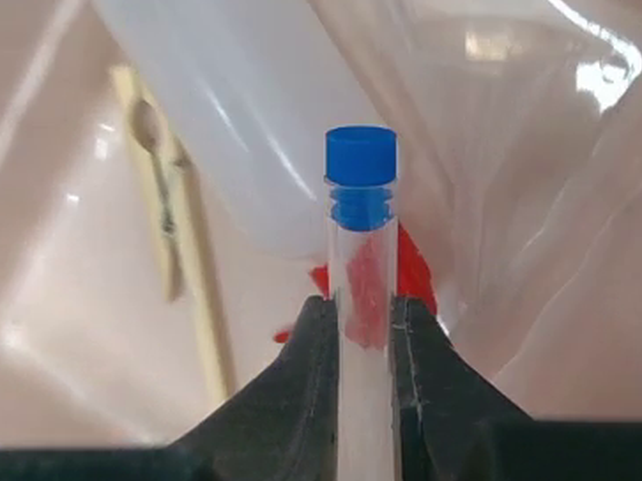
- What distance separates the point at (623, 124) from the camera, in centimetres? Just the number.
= 24.3
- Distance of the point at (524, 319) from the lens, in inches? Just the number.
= 10.1
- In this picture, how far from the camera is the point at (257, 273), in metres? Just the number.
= 0.290
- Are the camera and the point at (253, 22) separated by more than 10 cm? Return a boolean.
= true
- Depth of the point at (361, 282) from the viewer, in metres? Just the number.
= 0.127
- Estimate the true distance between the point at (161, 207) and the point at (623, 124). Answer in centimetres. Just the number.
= 16.4
